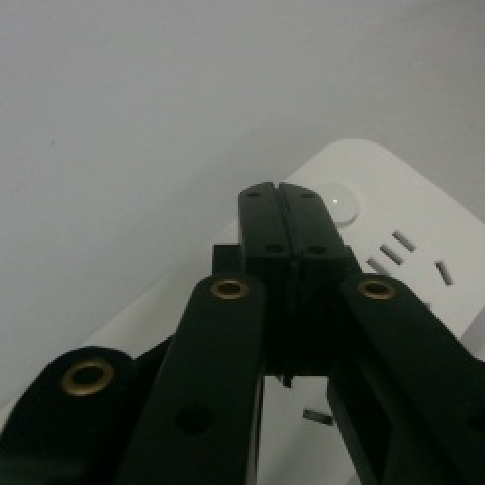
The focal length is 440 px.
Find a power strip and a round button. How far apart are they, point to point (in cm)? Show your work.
Power strip: at (415, 237), depth: about 13.3 cm
Round button: at (338, 197), depth: about 13.5 cm
Gap in the image plane: about 2.6 cm
Depth gap = 13.5 - 13.3 = 0.2 cm
Straight-line distance = sqrt(gap in the image plane^2 + depth gap^2) = sqrt(2.6^2 + 0.2^2) = 2.6 cm
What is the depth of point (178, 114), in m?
0.19
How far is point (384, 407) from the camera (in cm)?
6.1
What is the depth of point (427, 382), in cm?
5.6
